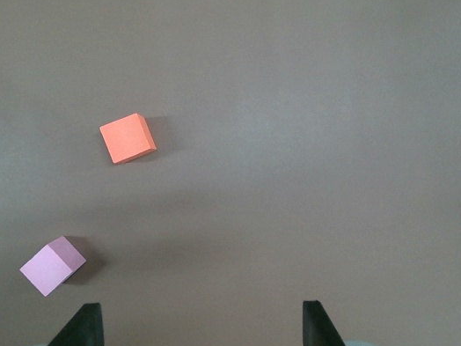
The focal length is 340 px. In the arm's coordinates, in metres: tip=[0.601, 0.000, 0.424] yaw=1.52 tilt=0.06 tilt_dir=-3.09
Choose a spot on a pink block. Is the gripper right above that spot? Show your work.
Pink block: at (53, 265)
Spot straight below the gripper: (219, 201)
Offset right in the picture ≈ -0.256 m
Offset up in the picture ≈ -0.087 m
Picture right, in the arm's axes = (cos(yaw), sin(yaw)) = (cos(1.52), sin(1.52)) = (0.051, 0.999)
Picture up, in the arm's axes = (-sin(yaw), cos(yaw)) = (-0.999, 0.051)
Move = offset right · picture right + offset up · picture up = -0.256 · (0.051, 0.999) + (-0.087) · (-0.999, 0.051) = (0.074, -0.260) m
Goal = tip + move = (0.601, 0.000) + (0.074, -0.260) = (0.675, -0.260) m
Distance to move = √(0.074² + (-0.260)²) = 0.270 m
Lined up (within 0.02 m)? 0.270 ≥ 0.02, so no
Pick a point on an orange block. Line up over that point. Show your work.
Orange block: at (128, 138)
Spot straight below the gripper: (219, 201)
Offset right in the picture ≈ -0.139 m
Offset up in the picture ≈ 0.106 m
Picture right, in the arm's axes = (cos(yaw), sin(yaw)) = (cos(1.52), sin(1.52)) = (0.051, 0.999)
Picture up, in the arm's axes = (-sin(yaw), cos(yaw)) = (-0.999, 0.051)
Move = offset right · picture right + offset up · picture up = -0.139 · (0.051, 0.999) + 0.106 · (-0.999, 0.051) = (-0.113, -0.133) m
Goal = tip + move = (0.601, 0.000) + (-0.113, -0.133) = (0.488, -0.133) m
Distance to move = √((-0.113)² + (-0.133)²) = 0.175 m
Already lined up (within 0.02 m)? 0.175 ≥ 0.02, so no
